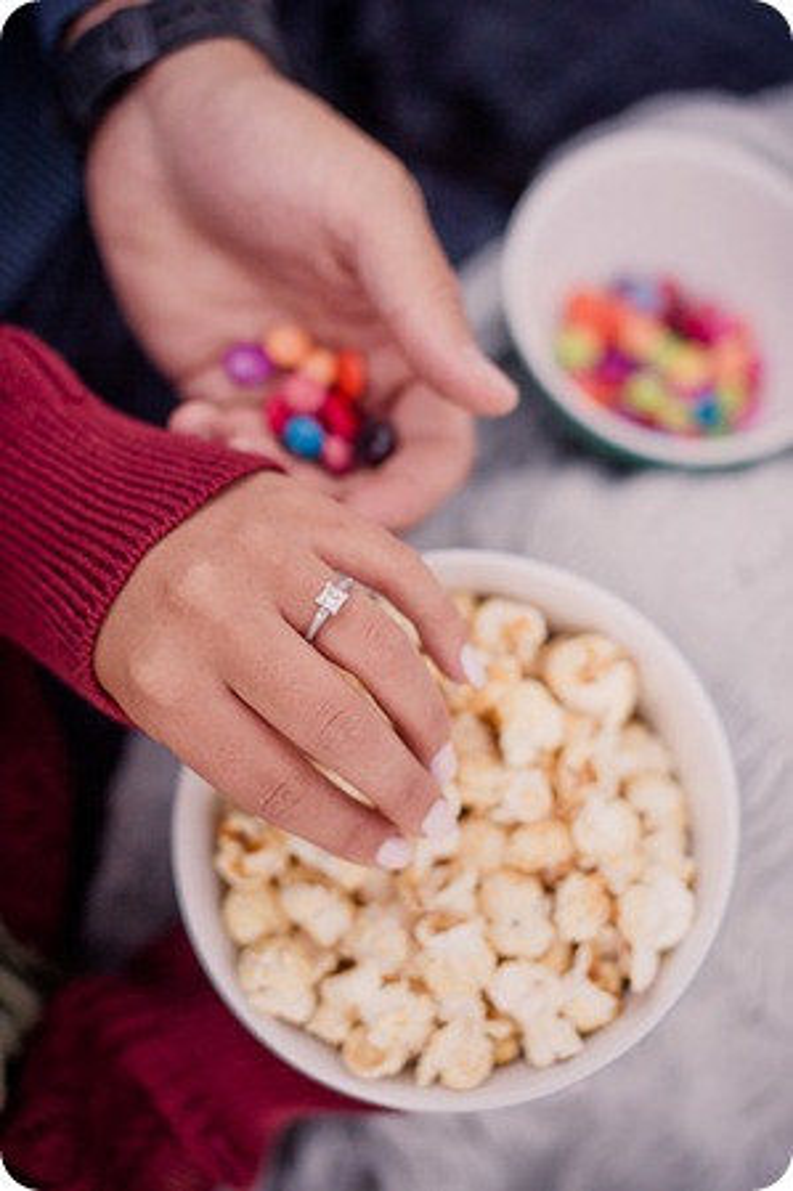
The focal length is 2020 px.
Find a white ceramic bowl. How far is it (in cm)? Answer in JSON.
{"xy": [709, 850], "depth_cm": 54.1}
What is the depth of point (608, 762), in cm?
55.4
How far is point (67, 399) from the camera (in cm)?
56.2
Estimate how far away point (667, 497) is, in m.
0.634
